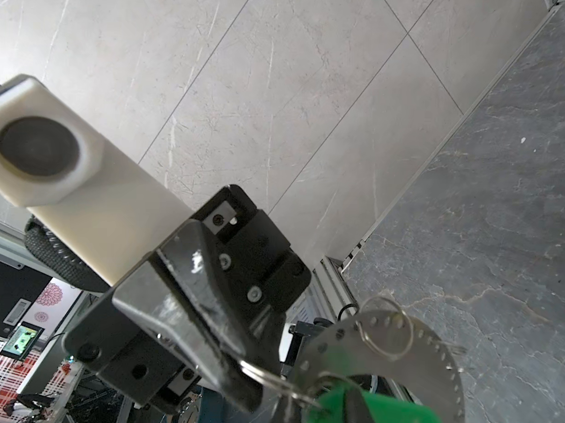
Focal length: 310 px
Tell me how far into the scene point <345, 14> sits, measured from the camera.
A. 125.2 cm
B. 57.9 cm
B. 57.9 cm
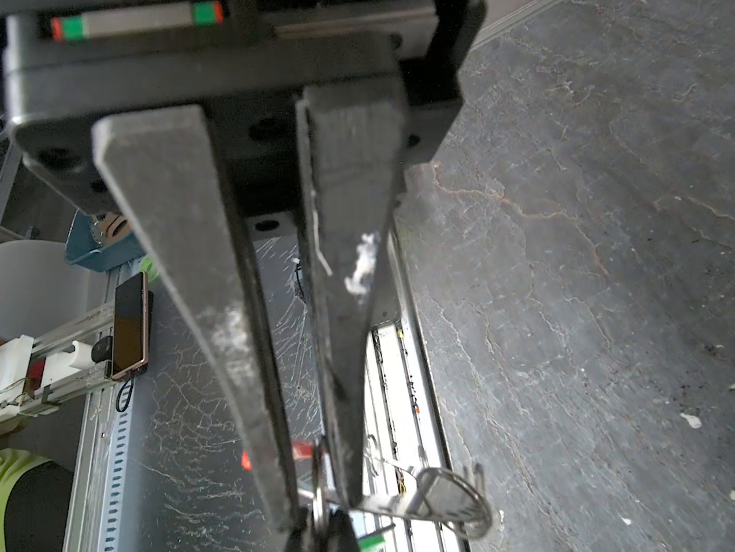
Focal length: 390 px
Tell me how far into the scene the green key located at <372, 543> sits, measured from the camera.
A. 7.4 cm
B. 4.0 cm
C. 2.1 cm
A. 7.4 cm
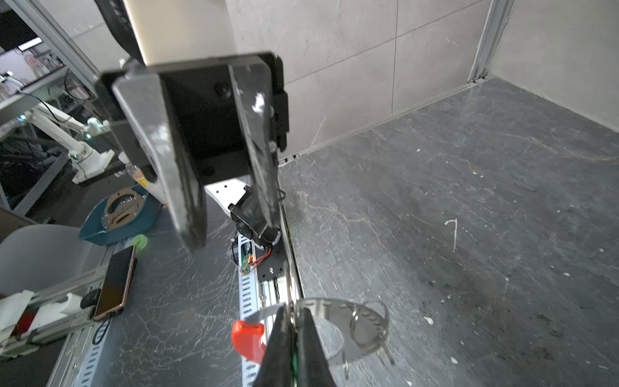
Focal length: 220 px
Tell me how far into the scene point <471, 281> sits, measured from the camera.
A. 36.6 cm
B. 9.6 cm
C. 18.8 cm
A. 36.6 cm
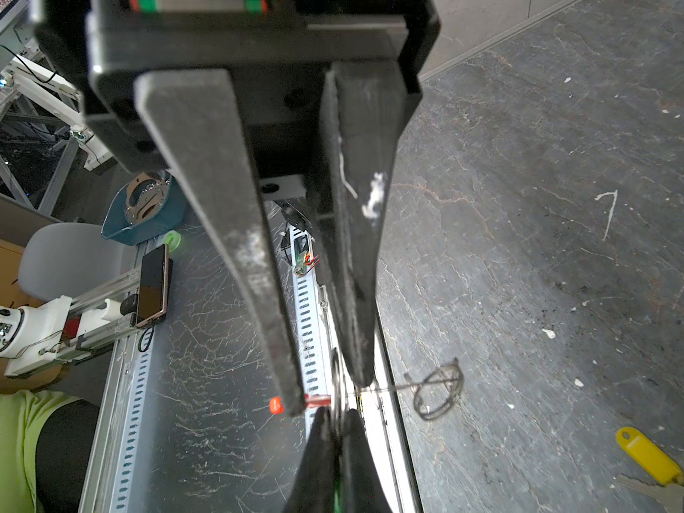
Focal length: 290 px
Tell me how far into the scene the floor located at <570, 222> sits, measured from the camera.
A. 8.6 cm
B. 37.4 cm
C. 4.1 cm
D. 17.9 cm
B. 37.4 cm
